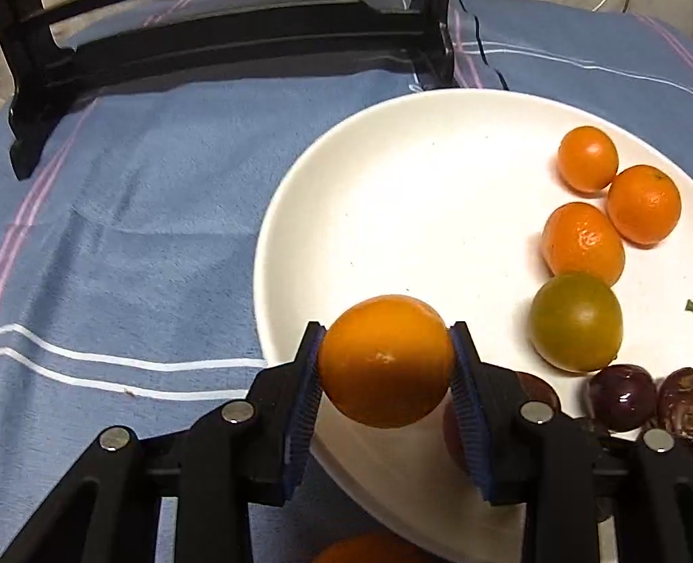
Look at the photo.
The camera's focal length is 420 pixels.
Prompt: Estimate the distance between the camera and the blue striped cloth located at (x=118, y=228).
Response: Looks like 21cm.

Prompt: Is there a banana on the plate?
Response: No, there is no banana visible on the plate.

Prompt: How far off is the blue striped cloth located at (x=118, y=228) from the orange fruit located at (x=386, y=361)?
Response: They're about 19cm apart.

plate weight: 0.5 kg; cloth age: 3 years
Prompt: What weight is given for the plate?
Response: 0.5 kg

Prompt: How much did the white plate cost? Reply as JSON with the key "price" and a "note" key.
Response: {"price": null, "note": "The photo can't show what the plate cost."}

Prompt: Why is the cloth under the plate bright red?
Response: The cloth isn't red; it is blue with white and pink stripes.

